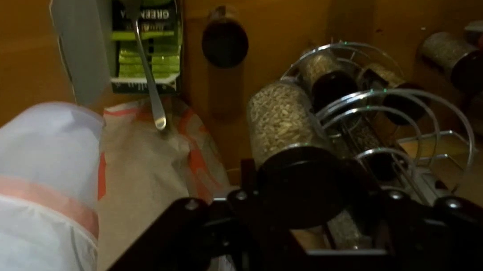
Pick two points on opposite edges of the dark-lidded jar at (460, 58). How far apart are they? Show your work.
Real span: about 4.6 cm
Edges: (449, 81), (468, 43)
Span in pixels = sqrt((468 - 449)^2 + (81 - 43)^2) = 42 px
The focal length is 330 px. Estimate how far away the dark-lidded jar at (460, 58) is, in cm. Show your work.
Depth = focal length * real span / span in pixels = 330 * 4.6 / 42 = 36.1 cm
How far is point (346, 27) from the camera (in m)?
0.391
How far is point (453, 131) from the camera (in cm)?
47.5
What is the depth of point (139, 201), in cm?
25.7
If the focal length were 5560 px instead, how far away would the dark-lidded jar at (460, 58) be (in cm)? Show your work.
Depth = focal length * real span / span in pixels = 5560 * 4.6 / 42 = 609.0 cm
